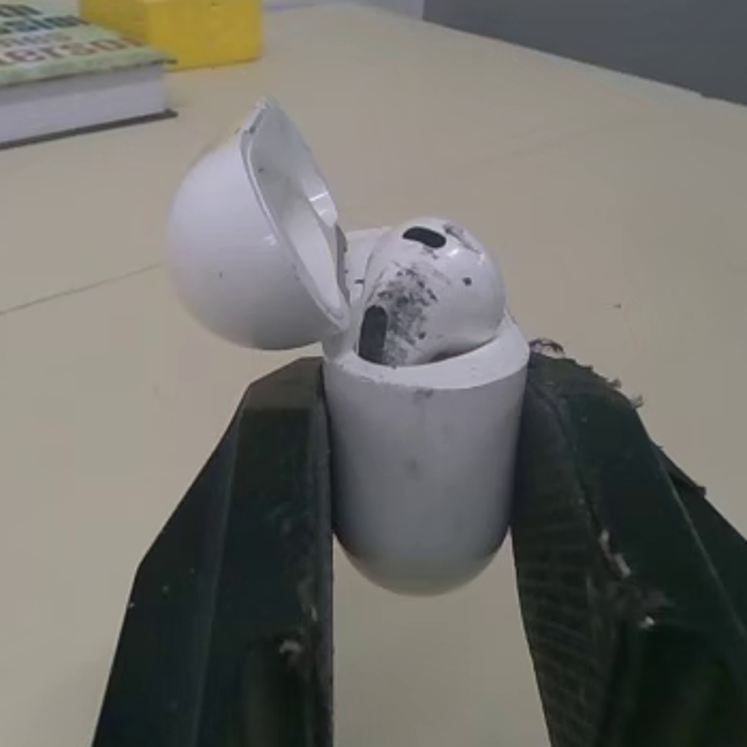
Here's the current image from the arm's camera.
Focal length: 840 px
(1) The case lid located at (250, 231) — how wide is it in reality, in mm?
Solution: That'd be about 16 millimetres.
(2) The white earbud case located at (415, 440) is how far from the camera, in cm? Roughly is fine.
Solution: 8 centimetres, roughly.
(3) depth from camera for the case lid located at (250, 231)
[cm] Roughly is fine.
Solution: 7 centimetres or so.
